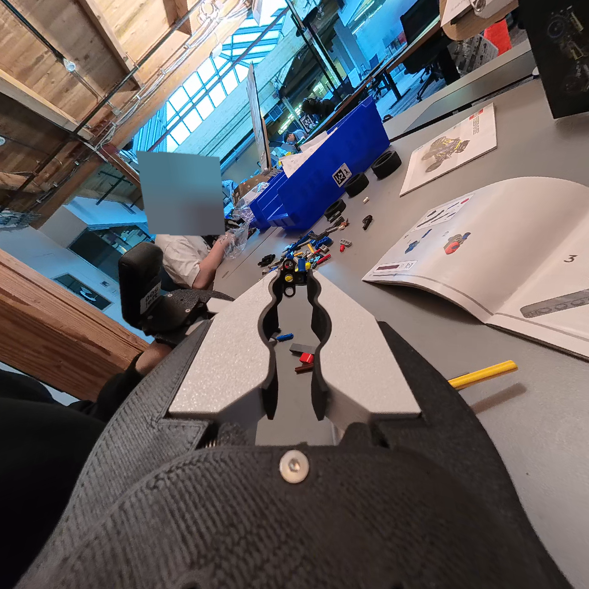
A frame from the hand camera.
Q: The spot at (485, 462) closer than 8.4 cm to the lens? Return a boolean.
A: True
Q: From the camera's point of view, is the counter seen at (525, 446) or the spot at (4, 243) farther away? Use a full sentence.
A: Of the spot at (4, 243) and the counter seen at (525, 446), the one sitting further away is the spot at (4, 243).
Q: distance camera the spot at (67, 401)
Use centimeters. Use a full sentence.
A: The distance from the camera to the spot at (67, 401) comes out to 198.4 cm.
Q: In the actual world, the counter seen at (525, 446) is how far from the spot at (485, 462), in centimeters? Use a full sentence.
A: The segment joining the counter seen at (525, 446) and the spot at (485, 462) has a length of 7.0 cm.
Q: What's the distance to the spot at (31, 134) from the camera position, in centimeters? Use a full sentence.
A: From the lens, the spot at (31, 134) is about 341.0 cm away.
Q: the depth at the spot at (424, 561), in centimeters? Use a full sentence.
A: From the lens, the spot at (424, 561) is about 3.9 cm away.
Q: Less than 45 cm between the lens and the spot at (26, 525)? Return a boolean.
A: True
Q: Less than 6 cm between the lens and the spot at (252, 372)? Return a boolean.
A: False
